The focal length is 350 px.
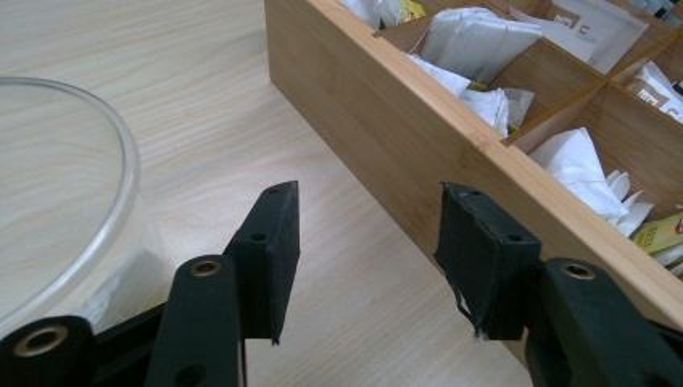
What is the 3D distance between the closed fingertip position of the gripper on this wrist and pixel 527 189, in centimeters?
5.0

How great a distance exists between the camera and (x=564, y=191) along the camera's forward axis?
0.359ft

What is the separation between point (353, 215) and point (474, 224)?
106 millimetres

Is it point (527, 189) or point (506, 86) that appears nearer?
point (527, 189)

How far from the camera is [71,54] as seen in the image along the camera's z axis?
0.770 feet

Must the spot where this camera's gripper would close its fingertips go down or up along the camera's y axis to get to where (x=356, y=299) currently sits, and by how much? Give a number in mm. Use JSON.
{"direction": "down", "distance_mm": 41}

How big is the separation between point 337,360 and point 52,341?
11.1cm

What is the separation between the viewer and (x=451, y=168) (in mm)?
132

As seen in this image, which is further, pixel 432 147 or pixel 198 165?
pixel 198 165

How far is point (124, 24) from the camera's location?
0.258 m

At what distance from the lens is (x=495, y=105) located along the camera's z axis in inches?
5.97

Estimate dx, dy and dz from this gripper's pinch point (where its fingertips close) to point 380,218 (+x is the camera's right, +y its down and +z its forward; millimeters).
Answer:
(11, 6, 71)

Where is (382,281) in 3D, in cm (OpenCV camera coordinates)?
(1.9, 4.2, 16.6)

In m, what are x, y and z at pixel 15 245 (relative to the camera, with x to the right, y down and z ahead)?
(-0.147, 0.023, 0.157)

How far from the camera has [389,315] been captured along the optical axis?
6.20 inches

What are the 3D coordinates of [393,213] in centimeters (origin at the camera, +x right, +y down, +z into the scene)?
(2.7, 1.0, 18.2)

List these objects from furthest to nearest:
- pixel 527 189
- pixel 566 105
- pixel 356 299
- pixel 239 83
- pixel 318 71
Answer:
pixel 239 83 > pixel 318 71 > pixel 356 299 > pixel 566 105 > pixel 527 189

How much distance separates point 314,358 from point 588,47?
0.660 feet

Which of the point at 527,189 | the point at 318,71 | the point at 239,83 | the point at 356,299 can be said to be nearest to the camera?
the point at 527,189

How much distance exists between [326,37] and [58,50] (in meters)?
0.201

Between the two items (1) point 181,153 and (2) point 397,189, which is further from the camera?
(1) point 181,153

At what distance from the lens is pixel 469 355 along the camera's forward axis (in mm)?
151

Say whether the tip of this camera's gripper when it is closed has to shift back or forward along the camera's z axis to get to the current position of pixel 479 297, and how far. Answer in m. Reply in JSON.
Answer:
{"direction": "back", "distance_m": 0.034}

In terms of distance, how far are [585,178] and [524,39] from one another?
0.069 m

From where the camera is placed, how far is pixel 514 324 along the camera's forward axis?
77mm

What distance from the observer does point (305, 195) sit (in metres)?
0.189

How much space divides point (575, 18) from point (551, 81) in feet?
0.211
